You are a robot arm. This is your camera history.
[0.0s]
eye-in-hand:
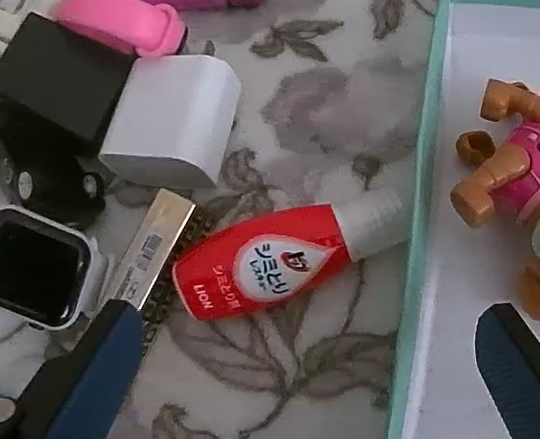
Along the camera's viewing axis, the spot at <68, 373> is 84 mm out.
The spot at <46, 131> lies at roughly 186 mm from the camera.
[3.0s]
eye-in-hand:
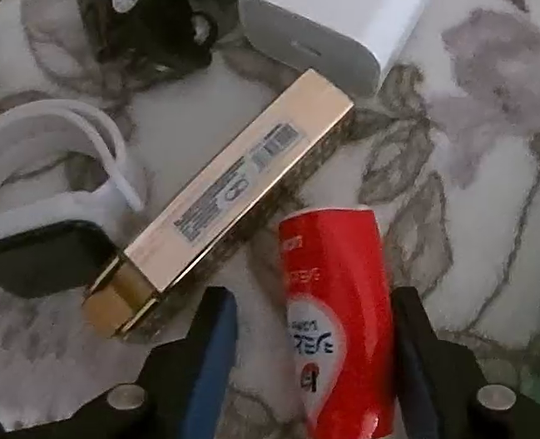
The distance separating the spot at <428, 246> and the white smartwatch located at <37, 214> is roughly 97 mm.
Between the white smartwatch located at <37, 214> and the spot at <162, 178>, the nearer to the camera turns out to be the white smartwatch located at <37, 214>.
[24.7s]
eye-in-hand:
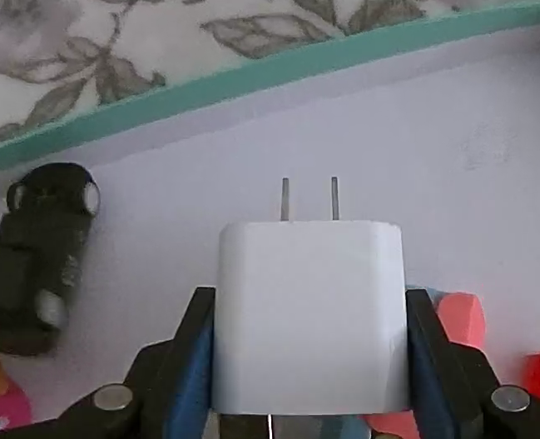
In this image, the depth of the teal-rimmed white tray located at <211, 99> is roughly 175 mm.
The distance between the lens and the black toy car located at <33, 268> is 158 mm.
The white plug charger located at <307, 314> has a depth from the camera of 104 mm.
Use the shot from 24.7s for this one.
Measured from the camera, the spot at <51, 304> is 154 mm away.
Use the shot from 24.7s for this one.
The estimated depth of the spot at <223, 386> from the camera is 101 mm.
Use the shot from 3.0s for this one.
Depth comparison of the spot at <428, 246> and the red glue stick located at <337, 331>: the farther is the spot at <428, 246>.
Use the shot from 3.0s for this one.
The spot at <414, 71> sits 142 mm from the camera.
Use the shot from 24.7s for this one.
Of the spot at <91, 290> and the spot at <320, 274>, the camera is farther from the spot at <91, 290>.
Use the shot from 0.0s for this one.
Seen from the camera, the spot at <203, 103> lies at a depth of 172 mm.
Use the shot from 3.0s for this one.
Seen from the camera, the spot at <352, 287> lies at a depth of 106 mm.
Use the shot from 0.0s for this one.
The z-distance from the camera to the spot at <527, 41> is 166 mm.
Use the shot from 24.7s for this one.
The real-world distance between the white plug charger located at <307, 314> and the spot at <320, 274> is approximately 9 mm.
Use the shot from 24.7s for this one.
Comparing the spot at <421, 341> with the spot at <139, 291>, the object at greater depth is the spot at <139, 291>.
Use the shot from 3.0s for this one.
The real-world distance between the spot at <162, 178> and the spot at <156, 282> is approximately 37 mm.
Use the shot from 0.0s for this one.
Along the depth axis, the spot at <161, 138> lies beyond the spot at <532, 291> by 41 mm.
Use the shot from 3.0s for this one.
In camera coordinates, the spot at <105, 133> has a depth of 125 mm.
